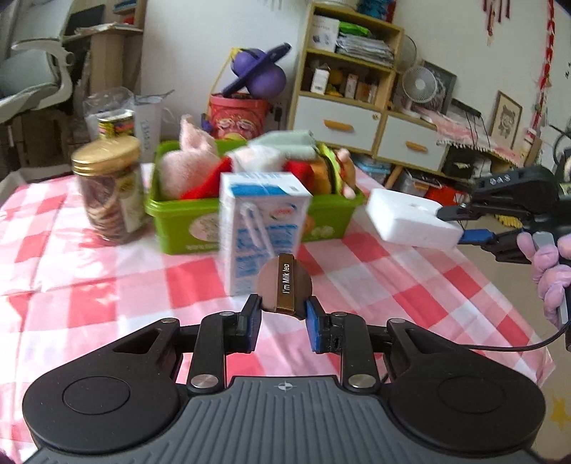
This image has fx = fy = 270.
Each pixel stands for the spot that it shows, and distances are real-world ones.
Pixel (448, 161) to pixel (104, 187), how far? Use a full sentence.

The real-world distance between pixel (448, 161) and pixel (104, 187) is approximately 54.6 inches.

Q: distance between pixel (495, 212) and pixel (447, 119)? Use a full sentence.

The vector from pixel (495, 212) to pixel (447, 119) has a length of 49.6 inches.

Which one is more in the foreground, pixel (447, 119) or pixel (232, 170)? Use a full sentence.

Looking at pixel (447, 119) and pixel (232, 170), the camera sits closer to pixel (232, 170).

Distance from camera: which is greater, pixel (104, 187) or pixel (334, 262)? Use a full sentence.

From the camera's viewpoint, the farther of pixel (104, 187) and pixel (334, 262) is pixel (334, 262).

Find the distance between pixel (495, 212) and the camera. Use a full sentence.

The camera is separated from pixel (495, 212) by 7.6 inches.

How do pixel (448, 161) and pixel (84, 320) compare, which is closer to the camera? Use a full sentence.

Between pixel (448, 161) and pixel (84, 320), the one closer to the camera is pixel (84, 320).

